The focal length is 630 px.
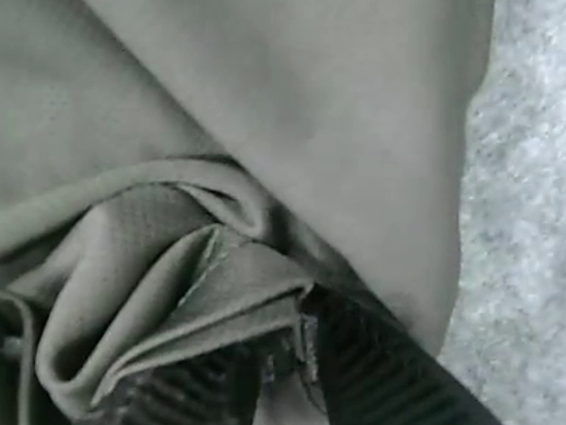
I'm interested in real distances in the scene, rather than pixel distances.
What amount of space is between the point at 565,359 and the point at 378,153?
0.062 meters

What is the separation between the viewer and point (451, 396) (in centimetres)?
9.4

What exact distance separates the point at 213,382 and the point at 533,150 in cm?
7.0

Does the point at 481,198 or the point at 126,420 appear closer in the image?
the point at 126,420

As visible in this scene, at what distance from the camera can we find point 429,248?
110 mm

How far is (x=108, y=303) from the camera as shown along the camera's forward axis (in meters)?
0.116

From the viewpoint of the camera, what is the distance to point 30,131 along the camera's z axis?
11.3cm

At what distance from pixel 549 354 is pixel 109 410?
8.6cm

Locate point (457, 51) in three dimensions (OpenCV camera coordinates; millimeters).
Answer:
(29, -26, 103)

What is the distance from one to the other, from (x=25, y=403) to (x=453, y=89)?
0.312ft

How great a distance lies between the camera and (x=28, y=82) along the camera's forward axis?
11.1cm

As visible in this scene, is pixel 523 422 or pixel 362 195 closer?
pixel 362 195

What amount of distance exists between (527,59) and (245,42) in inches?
1.93

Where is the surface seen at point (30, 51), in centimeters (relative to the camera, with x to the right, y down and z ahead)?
(-4.2, -2.7, 10.9)

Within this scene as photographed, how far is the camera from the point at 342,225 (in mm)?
109

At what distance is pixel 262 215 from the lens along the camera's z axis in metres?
0.113

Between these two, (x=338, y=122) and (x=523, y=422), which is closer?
(x=338, y=122)

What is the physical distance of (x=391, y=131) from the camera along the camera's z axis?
105mm

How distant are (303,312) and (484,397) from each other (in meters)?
0.046

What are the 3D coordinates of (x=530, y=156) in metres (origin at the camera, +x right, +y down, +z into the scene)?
(0.046, -0.010, 0.114)

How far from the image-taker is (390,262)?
0.111 metres
